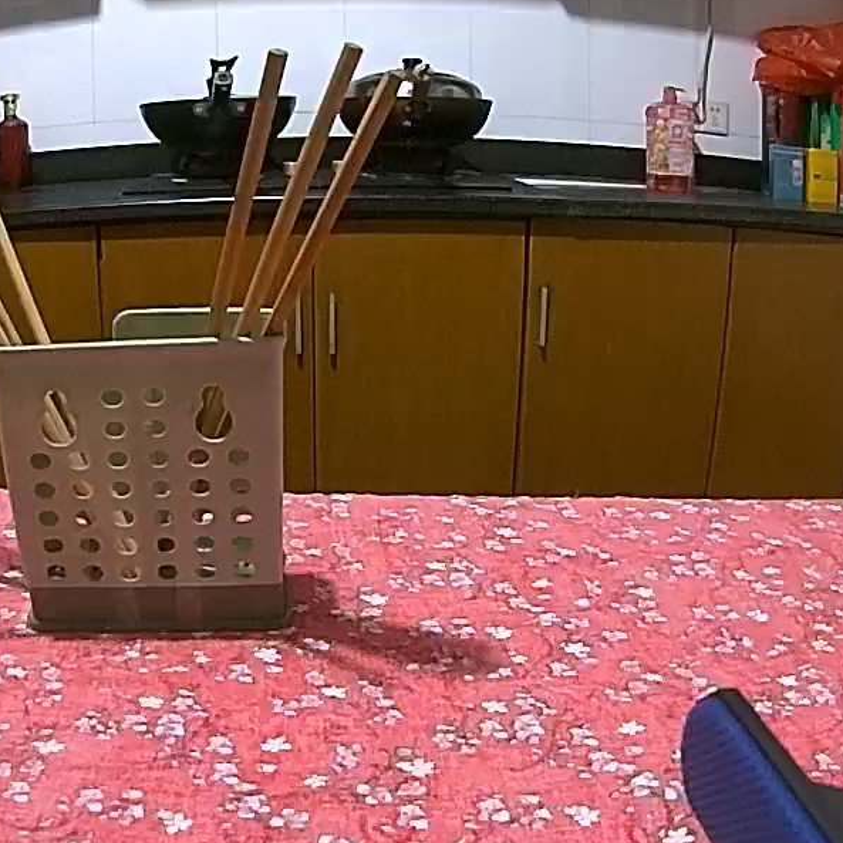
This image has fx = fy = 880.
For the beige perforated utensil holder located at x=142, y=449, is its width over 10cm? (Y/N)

Y

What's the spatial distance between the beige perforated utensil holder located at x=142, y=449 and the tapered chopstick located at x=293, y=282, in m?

The distance is about 0.098m.

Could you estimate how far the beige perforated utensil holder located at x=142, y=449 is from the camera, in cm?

I'd say 37.8cm.

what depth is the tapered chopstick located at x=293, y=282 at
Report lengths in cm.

The tapered chopstick located at x=293, y=282 sits about 35.9cm away.

